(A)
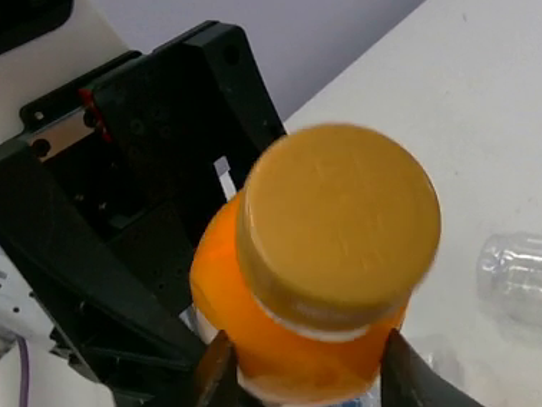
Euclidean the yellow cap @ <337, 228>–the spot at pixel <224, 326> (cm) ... 4.5
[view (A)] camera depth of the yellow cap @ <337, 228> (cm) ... 12.0
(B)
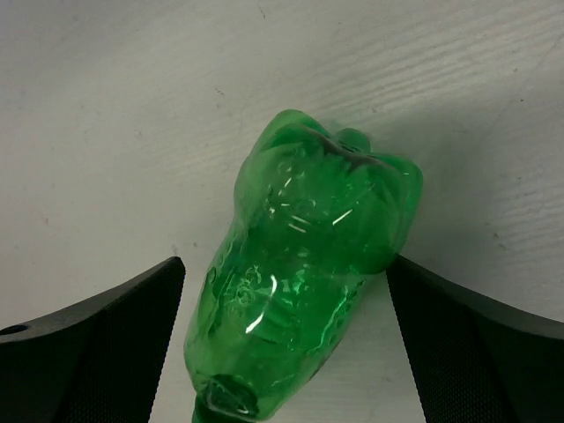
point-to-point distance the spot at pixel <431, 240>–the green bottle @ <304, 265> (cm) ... 6.6
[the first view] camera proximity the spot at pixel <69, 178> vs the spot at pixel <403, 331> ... spot at pixel <69, 178>
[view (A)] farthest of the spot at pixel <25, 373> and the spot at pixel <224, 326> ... spot at pixel <25, 373>
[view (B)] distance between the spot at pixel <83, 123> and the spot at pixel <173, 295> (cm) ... 12.2
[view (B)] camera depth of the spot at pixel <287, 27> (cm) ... 14.2
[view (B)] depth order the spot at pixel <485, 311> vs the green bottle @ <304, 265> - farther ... green bottle @ <304, 265>
